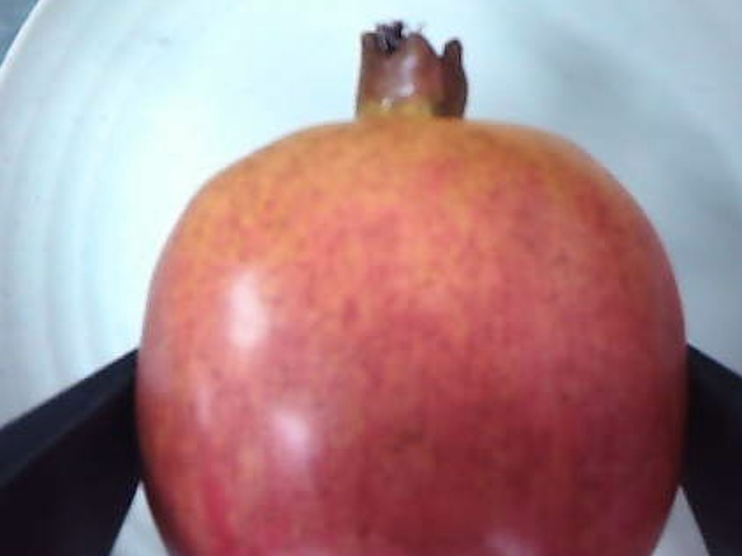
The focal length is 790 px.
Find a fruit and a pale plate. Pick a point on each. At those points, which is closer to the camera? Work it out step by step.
Fruit: pixel (412, 387), depth ≈ 8.1 cm
Pale plate: pixel (633, 18), depth ≈ 17.7 cm
Compare the depths: 8.1 < 17.7
Closer: fruit
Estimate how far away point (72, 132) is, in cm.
20.3
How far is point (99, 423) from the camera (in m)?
0.10
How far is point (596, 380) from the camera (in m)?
0.09
